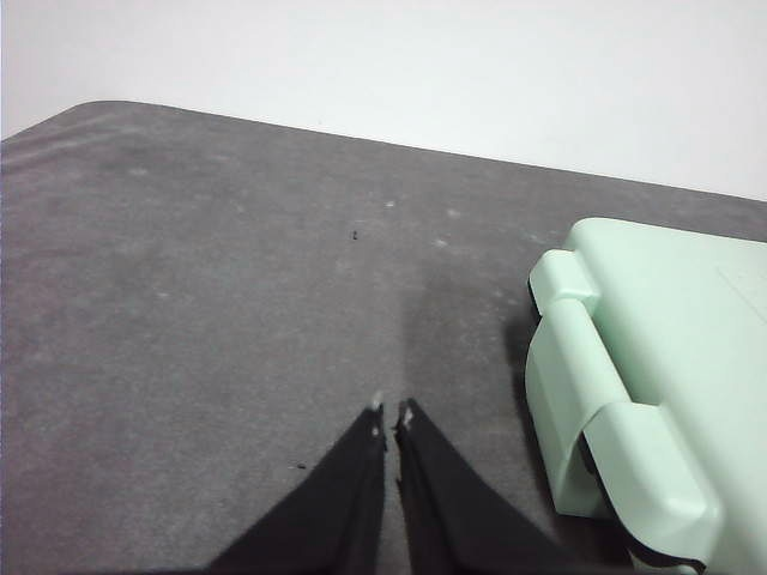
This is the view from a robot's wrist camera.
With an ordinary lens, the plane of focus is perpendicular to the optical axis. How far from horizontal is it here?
58 degrees
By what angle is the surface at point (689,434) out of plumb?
47 degrees
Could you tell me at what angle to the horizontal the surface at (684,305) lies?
2 degrees
